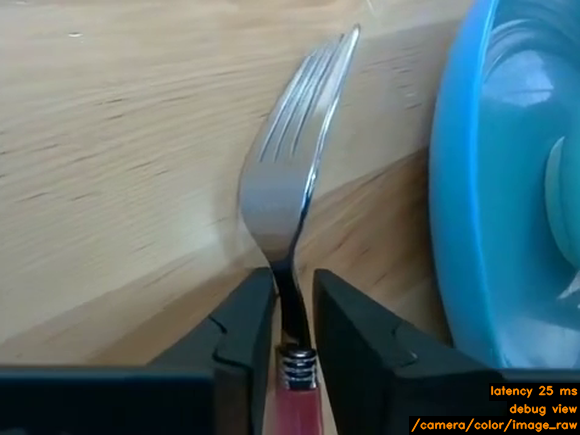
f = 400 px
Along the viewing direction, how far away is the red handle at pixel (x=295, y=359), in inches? 4.0
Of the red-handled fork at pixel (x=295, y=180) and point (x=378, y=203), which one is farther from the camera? point (x=378, y=203)
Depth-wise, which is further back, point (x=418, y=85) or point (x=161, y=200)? point (x=418, y=85)
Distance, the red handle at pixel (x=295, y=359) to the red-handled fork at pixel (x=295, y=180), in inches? 1.9
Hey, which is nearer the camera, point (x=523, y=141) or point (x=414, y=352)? point (x=414, y=352)
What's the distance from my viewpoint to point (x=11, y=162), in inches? 3.1
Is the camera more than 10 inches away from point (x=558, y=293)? Nope.
